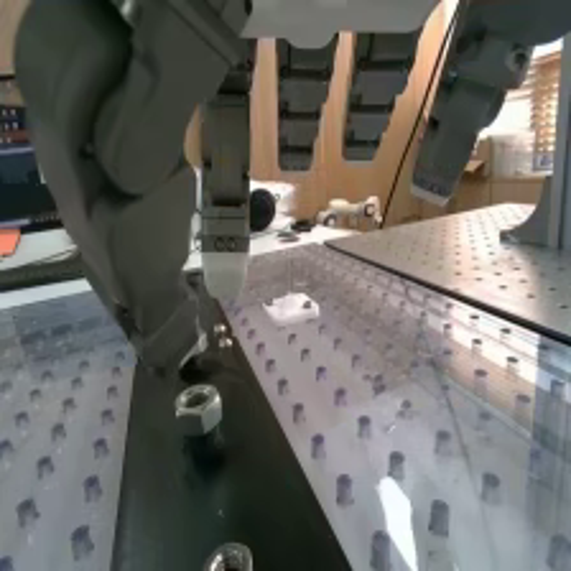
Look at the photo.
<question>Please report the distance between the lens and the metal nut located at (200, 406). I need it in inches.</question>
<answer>6.1 in.</answer>
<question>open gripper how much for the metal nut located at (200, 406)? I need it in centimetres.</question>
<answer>1.8 cm.</answer>
